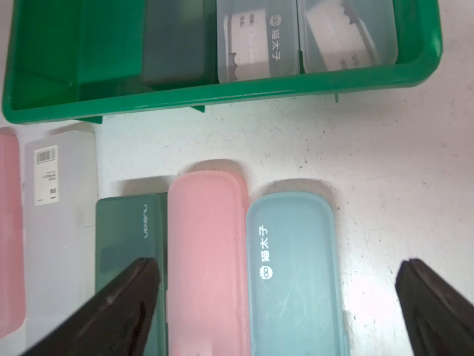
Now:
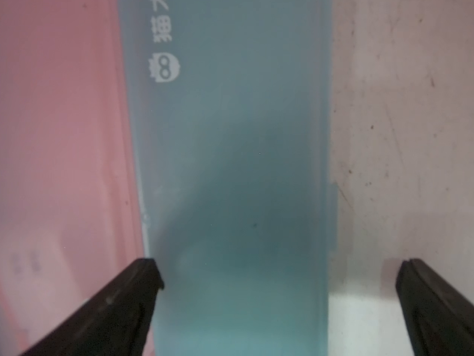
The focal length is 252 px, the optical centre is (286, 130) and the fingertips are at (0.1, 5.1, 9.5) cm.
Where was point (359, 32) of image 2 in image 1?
[351, 244]
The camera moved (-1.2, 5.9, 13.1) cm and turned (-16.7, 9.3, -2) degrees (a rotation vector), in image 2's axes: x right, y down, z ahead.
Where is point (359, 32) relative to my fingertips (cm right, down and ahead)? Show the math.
Match in image 1: (351, 244)
Lens distortion: small, but non-square pixels can throw off triangulation
Depth by eye ~ 9.8 cm
Right of the camera ~ 2.8 cm
Down from the camera ~ -3.5 cm
From the fingertips = (right, down, depth) - fingertips = (2.8, -3.5, 9.8) - (0.1, 5.1, 9.5) = (2.7, -8.6, 0.3) cm
Between the fingers? no
